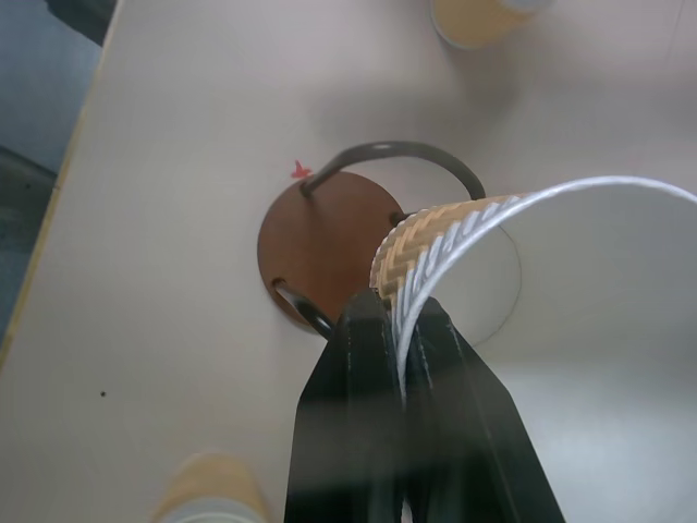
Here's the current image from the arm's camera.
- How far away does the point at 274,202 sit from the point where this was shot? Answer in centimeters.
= 27.9
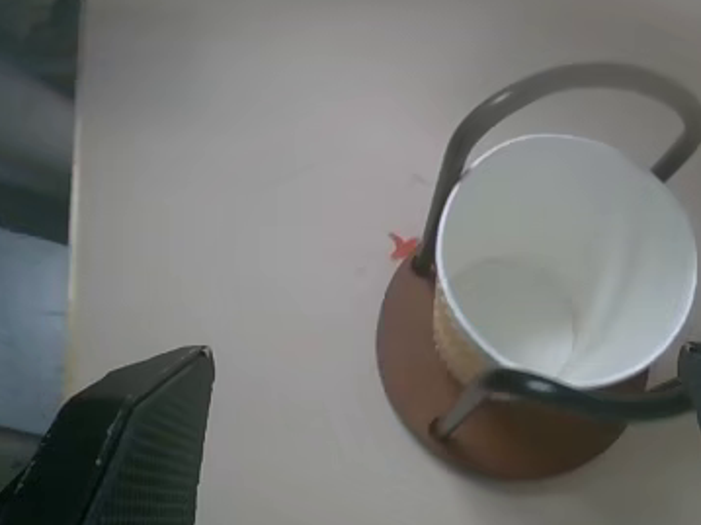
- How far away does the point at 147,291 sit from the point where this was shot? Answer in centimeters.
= 31.0
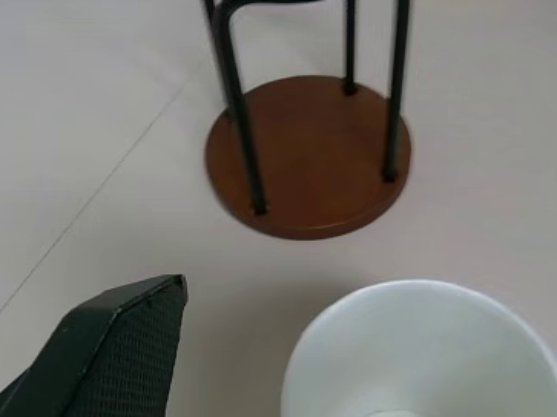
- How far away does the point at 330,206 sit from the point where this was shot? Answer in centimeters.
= 28.9
